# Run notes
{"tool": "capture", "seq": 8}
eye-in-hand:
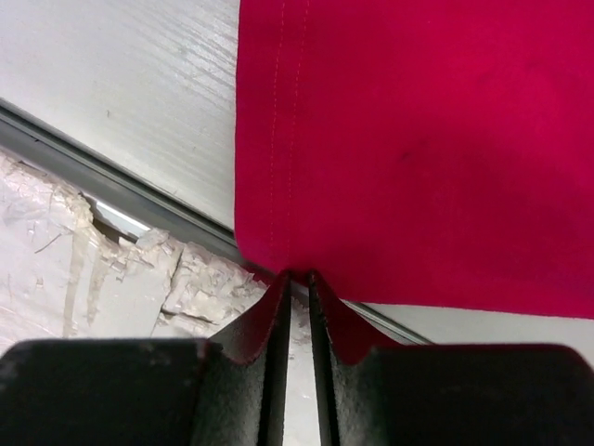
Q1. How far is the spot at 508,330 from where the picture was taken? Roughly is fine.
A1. 14 cm

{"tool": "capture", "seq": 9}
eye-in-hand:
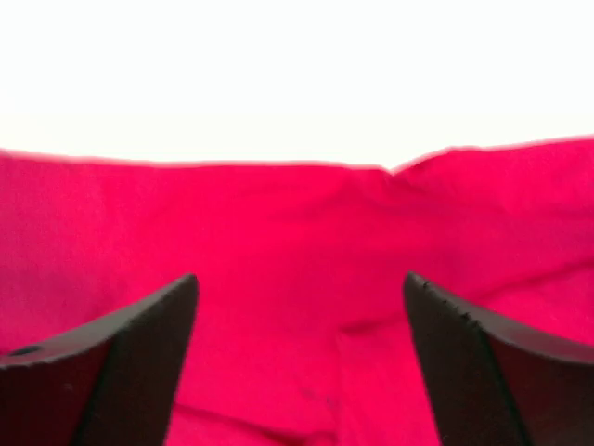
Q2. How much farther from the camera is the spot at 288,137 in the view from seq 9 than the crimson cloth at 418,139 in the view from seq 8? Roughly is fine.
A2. 17 cm

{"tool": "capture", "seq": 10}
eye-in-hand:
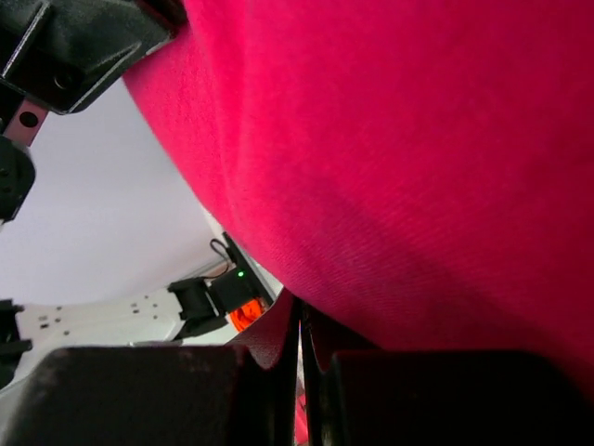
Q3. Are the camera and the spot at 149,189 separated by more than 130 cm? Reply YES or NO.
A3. NO

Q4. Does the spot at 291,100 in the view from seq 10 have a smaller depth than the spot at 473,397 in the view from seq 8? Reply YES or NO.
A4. NO

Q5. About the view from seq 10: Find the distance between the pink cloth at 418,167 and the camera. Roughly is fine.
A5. 7 cm

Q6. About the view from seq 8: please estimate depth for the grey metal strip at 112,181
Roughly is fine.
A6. 14 cm

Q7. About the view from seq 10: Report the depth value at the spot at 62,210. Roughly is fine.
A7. 68 cm

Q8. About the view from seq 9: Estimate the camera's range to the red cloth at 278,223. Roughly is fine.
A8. 29 cm

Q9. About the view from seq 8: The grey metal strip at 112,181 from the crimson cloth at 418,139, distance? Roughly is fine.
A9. 12 cm

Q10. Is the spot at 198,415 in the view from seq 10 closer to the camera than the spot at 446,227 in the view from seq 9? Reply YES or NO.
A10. YES

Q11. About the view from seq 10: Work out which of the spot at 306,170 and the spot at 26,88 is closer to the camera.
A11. the spot at 306,170

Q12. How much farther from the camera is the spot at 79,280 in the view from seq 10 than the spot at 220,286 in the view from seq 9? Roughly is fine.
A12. 48 cm

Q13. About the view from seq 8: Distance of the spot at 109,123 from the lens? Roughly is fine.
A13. 13 cm

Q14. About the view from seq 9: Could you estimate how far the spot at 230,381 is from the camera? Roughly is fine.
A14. 31 cm

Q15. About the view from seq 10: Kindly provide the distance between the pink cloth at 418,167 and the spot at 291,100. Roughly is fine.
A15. 3 cm

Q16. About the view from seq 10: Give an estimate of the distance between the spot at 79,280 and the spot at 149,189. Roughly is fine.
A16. 26 cm

